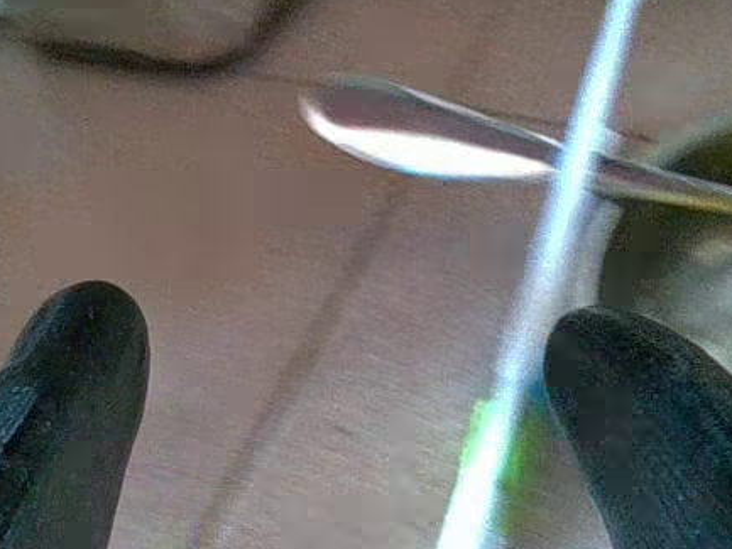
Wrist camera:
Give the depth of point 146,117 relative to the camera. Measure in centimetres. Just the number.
24.8
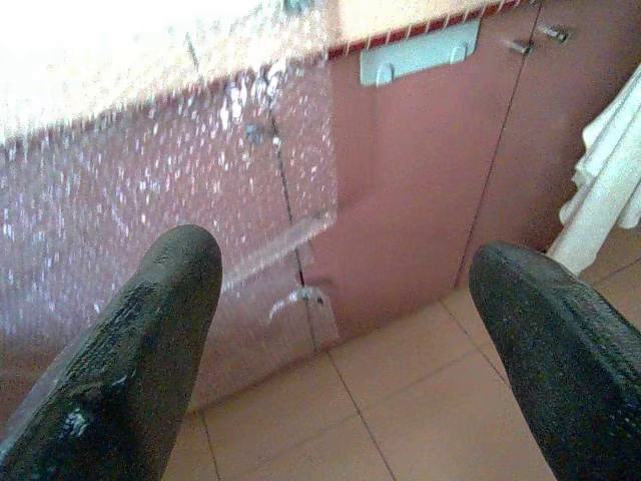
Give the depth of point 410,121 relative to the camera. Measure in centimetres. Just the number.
49.0
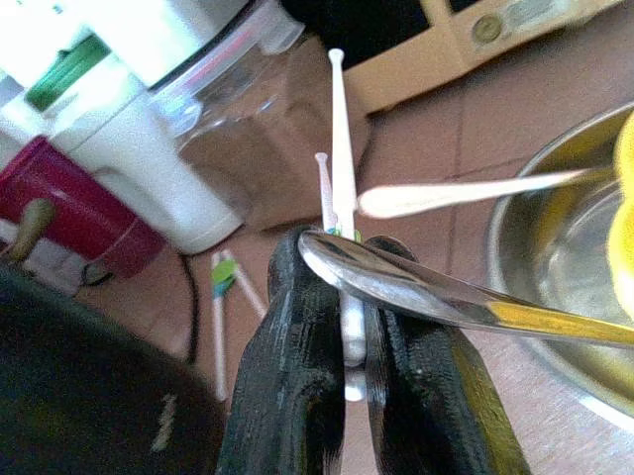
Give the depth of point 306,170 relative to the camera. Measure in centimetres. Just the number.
28.7
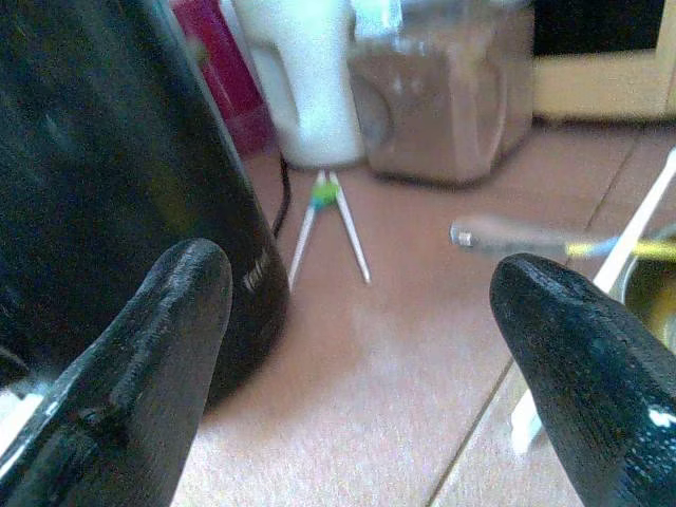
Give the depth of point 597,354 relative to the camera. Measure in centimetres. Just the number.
6.4
